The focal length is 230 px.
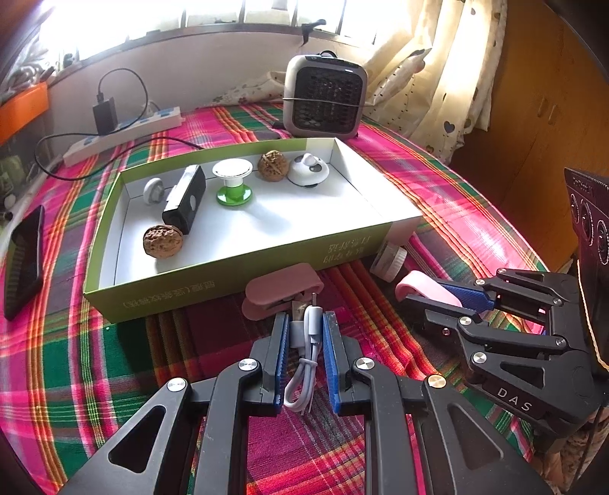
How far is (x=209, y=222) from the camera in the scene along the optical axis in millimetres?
180

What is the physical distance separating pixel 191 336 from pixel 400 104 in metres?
0.863

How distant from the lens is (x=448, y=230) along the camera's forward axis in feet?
0.738

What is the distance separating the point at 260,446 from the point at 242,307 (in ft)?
0.266

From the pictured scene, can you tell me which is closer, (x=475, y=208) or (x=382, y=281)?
(x=382, y=281)

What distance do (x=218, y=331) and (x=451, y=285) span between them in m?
0.150

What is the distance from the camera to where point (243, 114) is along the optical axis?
39.2 centimetres

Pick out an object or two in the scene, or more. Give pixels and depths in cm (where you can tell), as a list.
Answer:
- power strip (126, 131): 27.7 cm
- white knob (308, 171): 22.0 cm
- grey heater (326, 95): 26.8 cm
- dusty pink clip (282, 289): 12.8 cm
- green box (236, 284): 13.3 cm
- coiled white cable (306, 350)

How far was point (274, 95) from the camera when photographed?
1.461 ft

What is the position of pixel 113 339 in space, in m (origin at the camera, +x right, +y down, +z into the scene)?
(-0.122, 0.052, 0.107)

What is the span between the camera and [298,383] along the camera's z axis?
0.106 meters

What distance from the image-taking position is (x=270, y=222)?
0.618 ft

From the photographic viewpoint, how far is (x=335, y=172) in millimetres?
256

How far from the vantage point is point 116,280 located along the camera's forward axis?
12.9cm

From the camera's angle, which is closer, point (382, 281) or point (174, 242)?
point (174, 242)

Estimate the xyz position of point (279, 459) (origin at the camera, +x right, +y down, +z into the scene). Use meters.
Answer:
(-0.012, 0.101, 0.086)

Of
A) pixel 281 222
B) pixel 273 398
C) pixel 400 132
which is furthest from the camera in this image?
pixel 400 132

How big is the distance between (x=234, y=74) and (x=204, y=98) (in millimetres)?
93
